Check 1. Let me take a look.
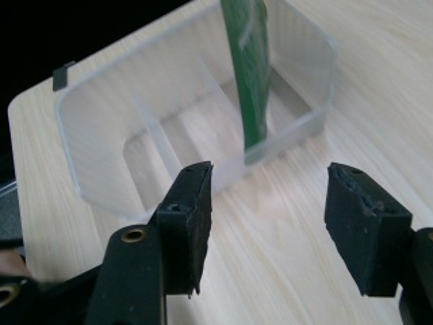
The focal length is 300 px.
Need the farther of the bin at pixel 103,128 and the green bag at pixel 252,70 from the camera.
bin

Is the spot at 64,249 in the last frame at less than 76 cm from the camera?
Yes

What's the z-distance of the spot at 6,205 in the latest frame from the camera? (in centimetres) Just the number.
122.5

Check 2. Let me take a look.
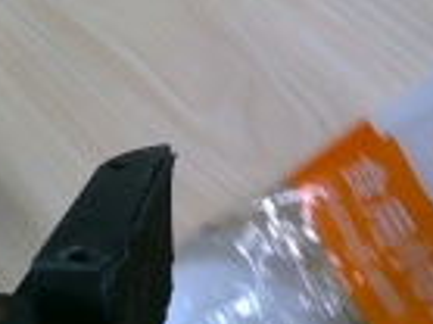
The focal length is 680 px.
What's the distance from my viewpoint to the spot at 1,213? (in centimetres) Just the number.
26.3

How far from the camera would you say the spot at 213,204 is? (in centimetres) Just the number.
23.8

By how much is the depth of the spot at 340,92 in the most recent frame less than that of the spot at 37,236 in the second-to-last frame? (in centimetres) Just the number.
9.7

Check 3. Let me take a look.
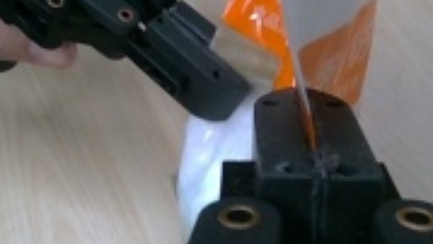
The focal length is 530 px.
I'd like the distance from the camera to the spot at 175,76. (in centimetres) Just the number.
18.0

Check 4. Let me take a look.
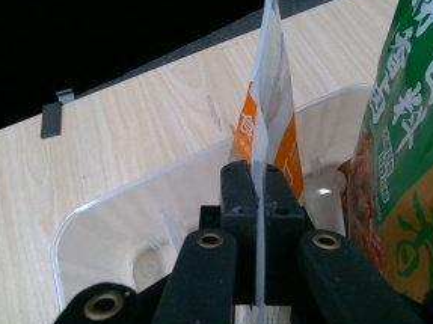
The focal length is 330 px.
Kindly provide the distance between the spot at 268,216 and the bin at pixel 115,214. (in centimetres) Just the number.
17.6

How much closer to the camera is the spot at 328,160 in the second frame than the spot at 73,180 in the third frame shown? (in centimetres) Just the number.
6.2

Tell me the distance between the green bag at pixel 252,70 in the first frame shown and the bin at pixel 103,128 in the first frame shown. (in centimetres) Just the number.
19.1

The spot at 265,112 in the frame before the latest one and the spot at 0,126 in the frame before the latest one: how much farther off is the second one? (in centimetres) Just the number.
20.1

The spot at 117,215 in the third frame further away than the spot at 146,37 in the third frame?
Yes

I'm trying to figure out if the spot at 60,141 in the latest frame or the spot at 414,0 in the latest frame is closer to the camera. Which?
spot at 414,0 in the latest frame

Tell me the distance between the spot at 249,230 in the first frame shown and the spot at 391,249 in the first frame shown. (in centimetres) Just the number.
21.1

